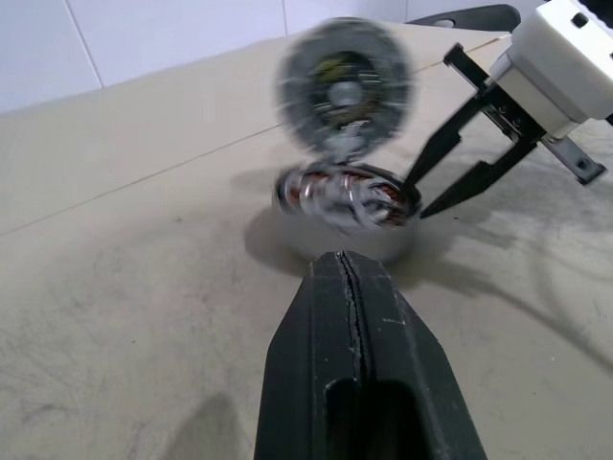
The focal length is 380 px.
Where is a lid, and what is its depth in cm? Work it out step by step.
Position in the image: (343, 80)
Edge pixels: (289, 127), (400, 50)
Apparent span = √((400 − 289)² + (127 − 50)²) = 135 px
Real span ≈ 7.6 cm
Depth = focal length × real span ÷ apparent span = 380 × 7.6 ÷ 135 = 21.4 cm
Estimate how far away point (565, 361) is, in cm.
17.7
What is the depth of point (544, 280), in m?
0.218
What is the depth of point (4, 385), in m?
0.191
